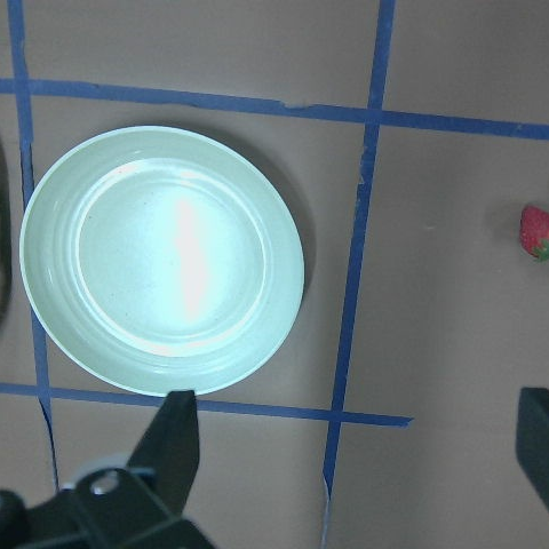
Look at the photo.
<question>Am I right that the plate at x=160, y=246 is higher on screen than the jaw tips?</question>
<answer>Yes.</answer>
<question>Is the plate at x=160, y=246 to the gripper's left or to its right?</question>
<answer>Left.</answer>
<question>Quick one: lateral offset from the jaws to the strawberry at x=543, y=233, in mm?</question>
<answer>Right: 137 mm.</answer>
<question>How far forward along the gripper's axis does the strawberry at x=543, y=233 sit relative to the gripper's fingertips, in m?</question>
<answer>Approx. 0.215 m.</answer>
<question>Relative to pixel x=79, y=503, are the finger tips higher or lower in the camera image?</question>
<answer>Higher.</answer>
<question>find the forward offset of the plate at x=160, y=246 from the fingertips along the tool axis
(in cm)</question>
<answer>Approx. 23.4 cm.</answer>
